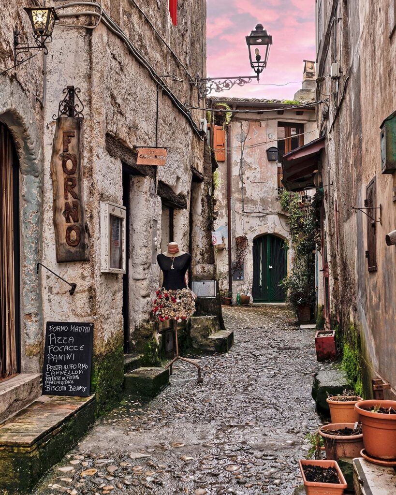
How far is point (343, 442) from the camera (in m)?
3.523
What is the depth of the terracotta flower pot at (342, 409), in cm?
405.5
